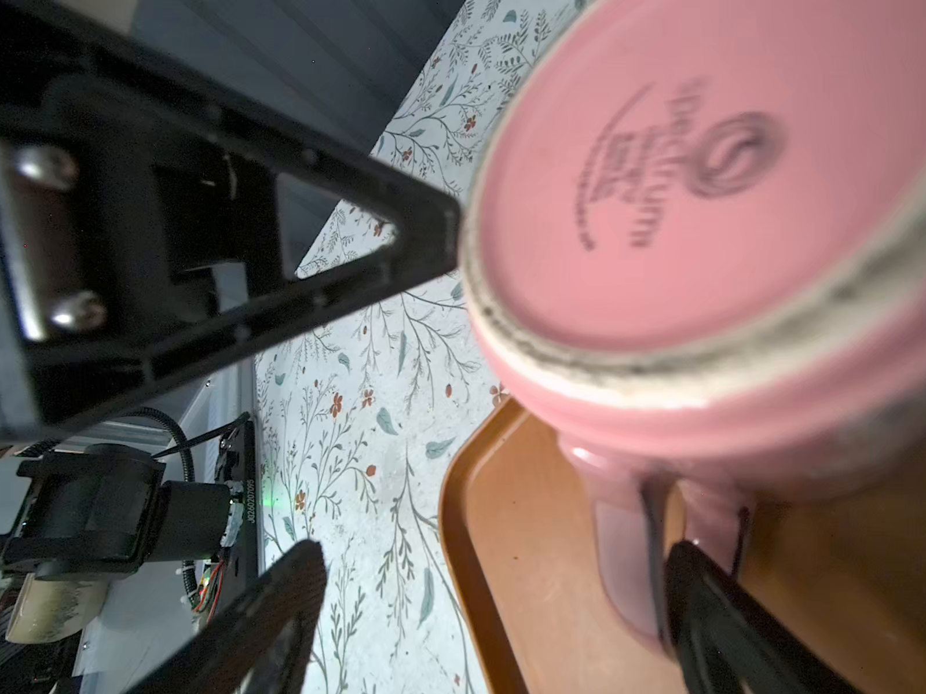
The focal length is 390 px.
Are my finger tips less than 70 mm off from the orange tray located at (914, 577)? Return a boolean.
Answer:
false
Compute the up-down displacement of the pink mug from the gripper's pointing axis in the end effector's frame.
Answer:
79 mm up
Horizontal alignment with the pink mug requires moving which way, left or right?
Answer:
right
